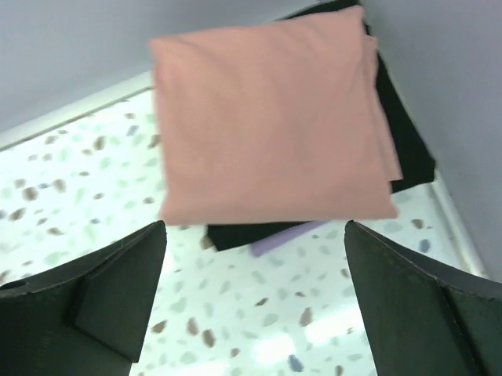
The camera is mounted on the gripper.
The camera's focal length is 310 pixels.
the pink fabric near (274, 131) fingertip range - 17cm.
